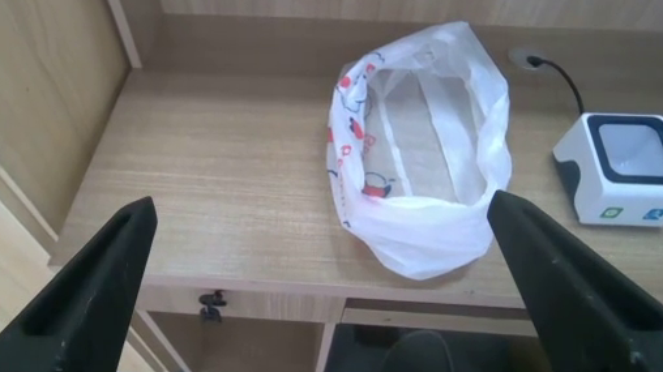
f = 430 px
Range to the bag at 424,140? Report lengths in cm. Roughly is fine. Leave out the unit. 54
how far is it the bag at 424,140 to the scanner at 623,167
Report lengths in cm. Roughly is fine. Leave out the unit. 21
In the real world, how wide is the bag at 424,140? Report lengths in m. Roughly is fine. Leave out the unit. 0.20
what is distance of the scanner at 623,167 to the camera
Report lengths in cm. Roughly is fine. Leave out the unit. 45
